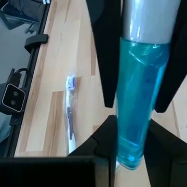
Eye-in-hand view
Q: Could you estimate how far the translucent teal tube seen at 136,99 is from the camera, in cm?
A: 7.0 cm.
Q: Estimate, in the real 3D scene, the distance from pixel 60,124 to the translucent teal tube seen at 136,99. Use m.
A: 0.250 m
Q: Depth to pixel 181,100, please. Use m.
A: The camera is 0.250 m from pixel 181,100.
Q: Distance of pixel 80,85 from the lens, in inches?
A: Depth: 12.9 in.
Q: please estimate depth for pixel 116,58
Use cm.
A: Its depth is about 6.6 cm.
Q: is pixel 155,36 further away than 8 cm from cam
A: no
